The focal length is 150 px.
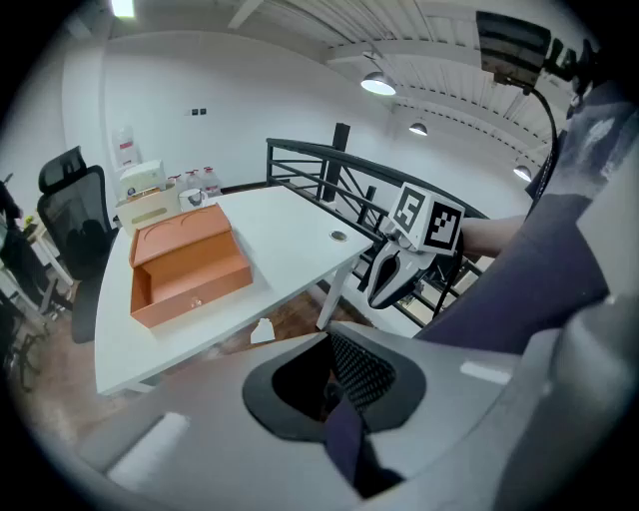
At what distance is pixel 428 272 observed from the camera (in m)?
0.192

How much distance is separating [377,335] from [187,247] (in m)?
0.446

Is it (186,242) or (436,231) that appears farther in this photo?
(186,242)

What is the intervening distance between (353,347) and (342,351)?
14 mm

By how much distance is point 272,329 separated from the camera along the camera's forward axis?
2.795ft

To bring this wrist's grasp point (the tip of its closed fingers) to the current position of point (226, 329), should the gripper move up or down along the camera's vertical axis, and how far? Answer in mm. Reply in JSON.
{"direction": "down", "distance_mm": 109}

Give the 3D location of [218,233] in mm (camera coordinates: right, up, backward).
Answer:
(-272, 55, -350)

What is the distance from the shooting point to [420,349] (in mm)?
62

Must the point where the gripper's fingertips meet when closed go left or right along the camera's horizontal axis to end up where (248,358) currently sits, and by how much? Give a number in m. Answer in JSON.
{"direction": "left", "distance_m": 0.047}

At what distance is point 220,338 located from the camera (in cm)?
26.2

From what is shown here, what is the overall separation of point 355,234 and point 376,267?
1.255ft

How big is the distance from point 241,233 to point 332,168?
6.574 feet

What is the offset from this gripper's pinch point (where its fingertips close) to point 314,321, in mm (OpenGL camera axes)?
(-57, -403, -843)

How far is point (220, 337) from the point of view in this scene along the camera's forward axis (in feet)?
0.855

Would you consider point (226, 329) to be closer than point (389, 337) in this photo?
No

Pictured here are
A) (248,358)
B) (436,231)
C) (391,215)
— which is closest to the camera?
(248,358)

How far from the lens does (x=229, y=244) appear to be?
1.255ft

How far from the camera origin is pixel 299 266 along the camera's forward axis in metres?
0.429

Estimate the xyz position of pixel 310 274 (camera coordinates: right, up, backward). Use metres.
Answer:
(-0.032, -0.060, -0.416)

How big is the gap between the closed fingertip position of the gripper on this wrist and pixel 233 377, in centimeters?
7.6

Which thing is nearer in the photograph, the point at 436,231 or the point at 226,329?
the point at 436,231

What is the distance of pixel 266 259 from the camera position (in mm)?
424

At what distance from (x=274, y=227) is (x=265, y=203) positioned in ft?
0.645

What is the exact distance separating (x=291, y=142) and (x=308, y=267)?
128.0 centimetres

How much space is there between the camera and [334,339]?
0.095 meters

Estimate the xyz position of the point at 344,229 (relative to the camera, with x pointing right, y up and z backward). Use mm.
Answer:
(100, 105, -627)

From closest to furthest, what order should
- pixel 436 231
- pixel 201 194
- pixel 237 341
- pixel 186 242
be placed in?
pixel 436 231, pixel 186 242, pixel 201 194, pixel 237 341
